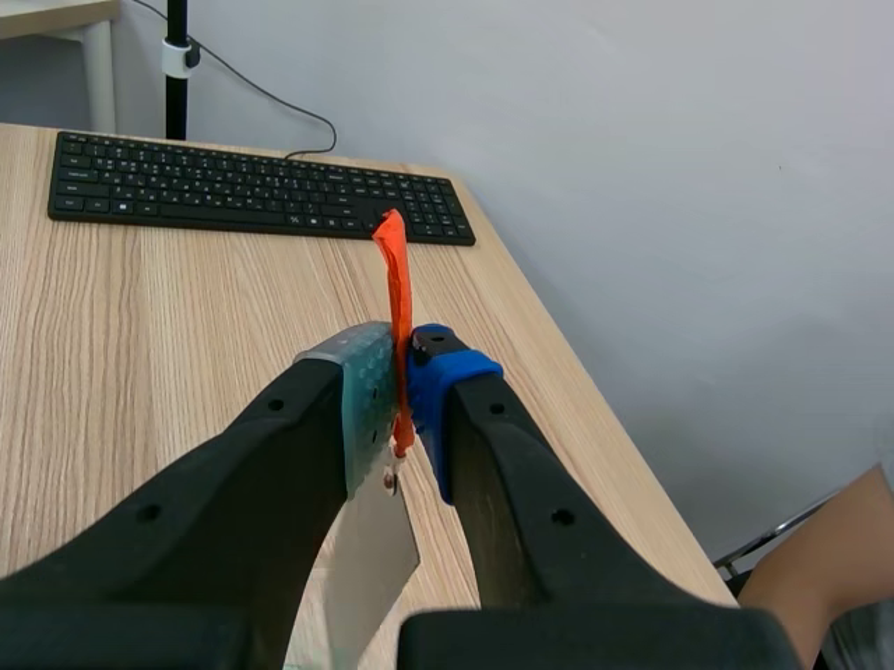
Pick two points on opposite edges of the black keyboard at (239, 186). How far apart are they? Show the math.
Actual size ≈ 41.1 cm
Endpoints: (52, 175), (459, 201)
Size in the image = √((459 − 52)² + (201 − 175)²) = 408 px
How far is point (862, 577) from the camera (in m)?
0.51
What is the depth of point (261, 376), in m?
0.43
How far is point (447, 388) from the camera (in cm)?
10.1
